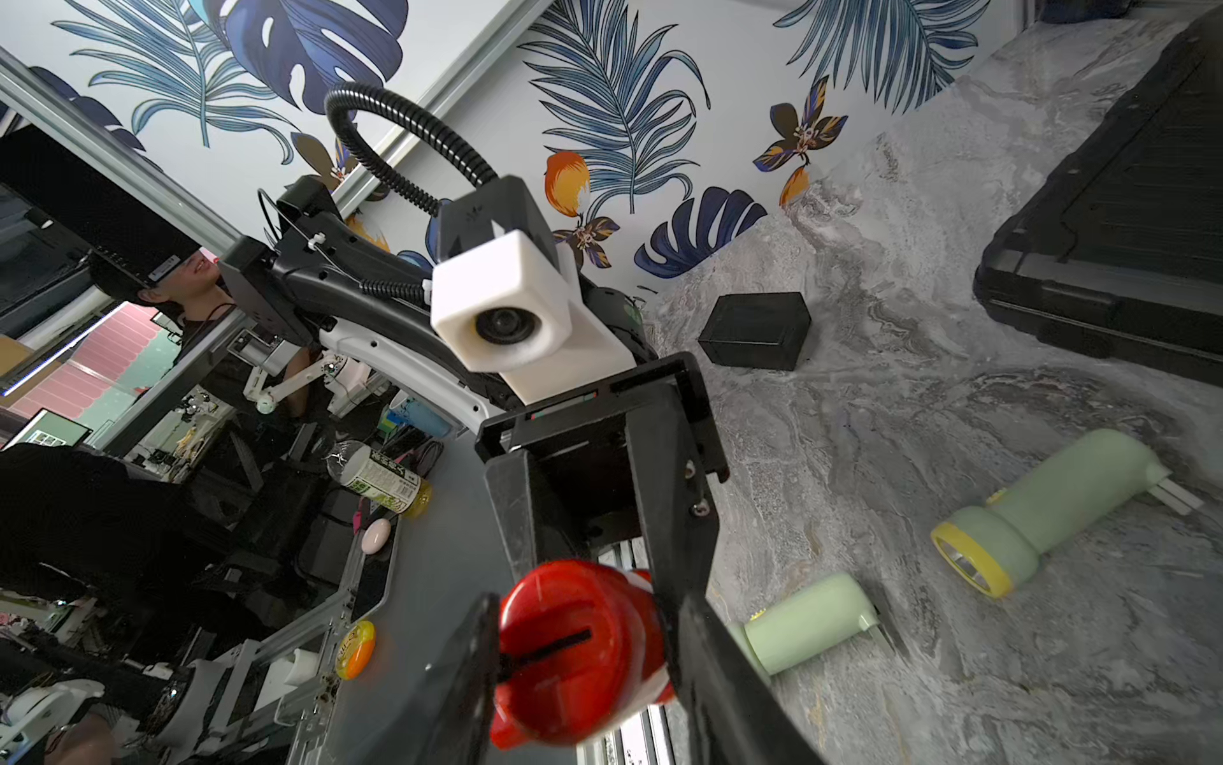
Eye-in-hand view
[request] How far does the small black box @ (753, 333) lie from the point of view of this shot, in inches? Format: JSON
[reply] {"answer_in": 18.8}
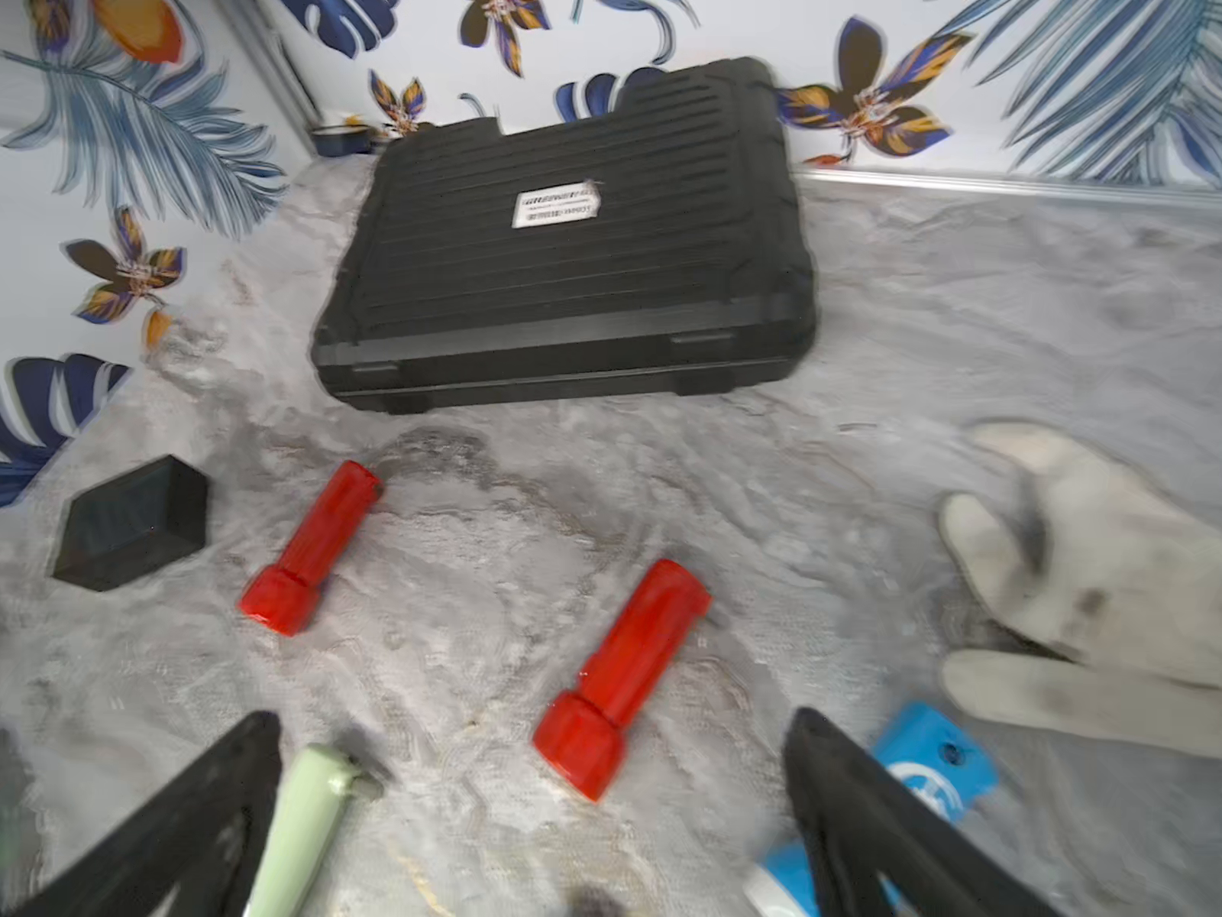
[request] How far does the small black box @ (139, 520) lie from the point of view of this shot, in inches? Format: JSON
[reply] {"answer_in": 16.2}
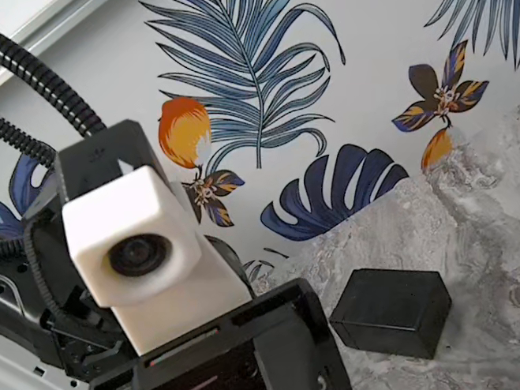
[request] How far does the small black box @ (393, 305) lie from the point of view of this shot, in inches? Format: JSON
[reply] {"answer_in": 20.9}
